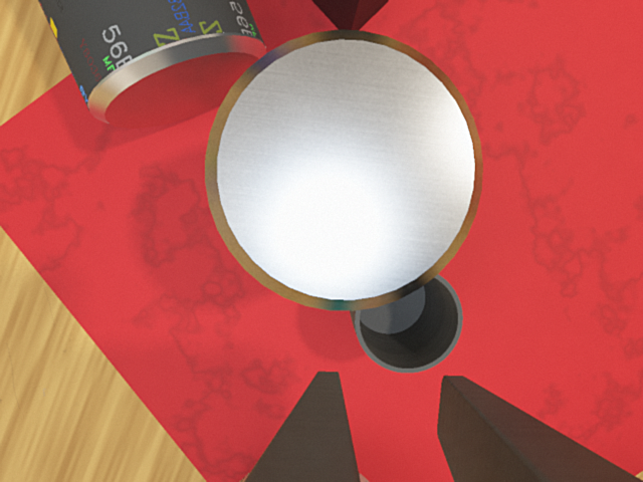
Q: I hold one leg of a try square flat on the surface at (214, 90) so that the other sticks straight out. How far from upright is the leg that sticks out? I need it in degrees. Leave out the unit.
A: 90
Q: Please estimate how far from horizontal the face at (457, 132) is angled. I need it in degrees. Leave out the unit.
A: 0
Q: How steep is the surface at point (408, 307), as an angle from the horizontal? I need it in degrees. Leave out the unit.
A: 0
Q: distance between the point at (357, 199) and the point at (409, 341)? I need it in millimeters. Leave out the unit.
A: 117
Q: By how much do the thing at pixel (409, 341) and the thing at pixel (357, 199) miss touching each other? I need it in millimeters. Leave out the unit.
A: 4
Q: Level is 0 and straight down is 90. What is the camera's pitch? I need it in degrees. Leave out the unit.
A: 85
